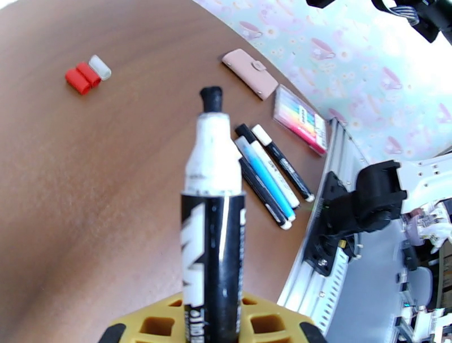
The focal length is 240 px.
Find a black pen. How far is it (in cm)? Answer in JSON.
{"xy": [213, 225], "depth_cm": 4.8}
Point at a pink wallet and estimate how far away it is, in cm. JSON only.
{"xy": [250, 72], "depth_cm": 39.1}
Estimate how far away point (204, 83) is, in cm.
34.1
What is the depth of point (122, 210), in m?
0.22
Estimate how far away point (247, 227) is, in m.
0.28
